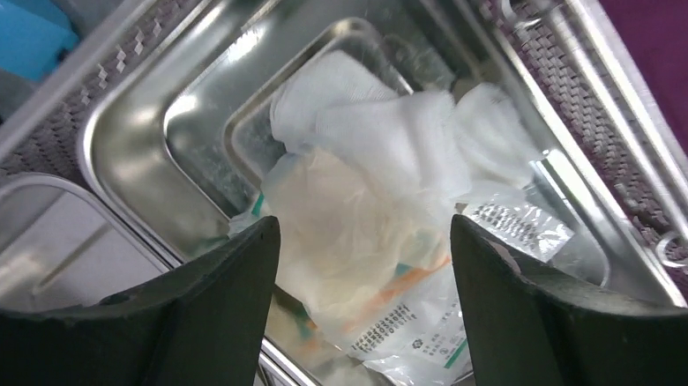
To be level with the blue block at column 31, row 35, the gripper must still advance 7.4 centimetres.
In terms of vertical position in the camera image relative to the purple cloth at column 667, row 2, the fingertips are further down.
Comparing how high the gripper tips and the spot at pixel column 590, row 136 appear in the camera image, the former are lower.
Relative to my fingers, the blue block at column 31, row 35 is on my left.
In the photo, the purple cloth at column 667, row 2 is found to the right of the gripper.
